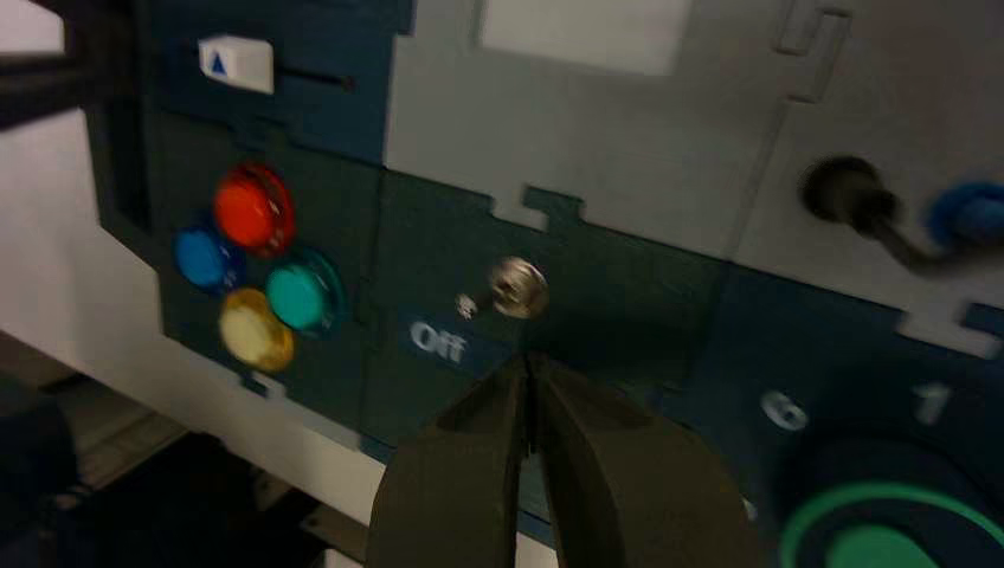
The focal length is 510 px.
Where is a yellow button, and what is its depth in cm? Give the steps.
Pixel: (256, 336)
Edge pixels: (227, 296), (280, 368)
Apparent size = sqrt((280 - 227)**2 + (368 - 296)**2) = 89 px
Actual size ~ 3.4 cm
Depth = focal length * actual size / apparent size = 510 * 3.4 / 89 = 19.5 cm
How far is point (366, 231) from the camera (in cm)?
15.9
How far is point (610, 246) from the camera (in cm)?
12.9
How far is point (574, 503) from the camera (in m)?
0.11
